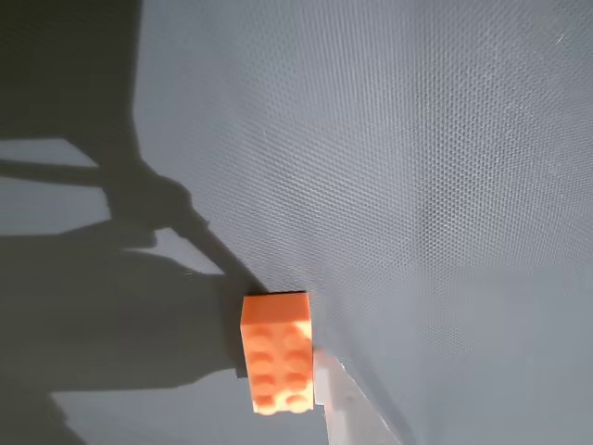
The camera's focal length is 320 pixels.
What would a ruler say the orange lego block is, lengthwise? 1.5 in or so.
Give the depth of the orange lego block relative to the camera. Estimated at 3.8 in.
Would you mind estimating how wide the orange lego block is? It's about 0.8 in across.
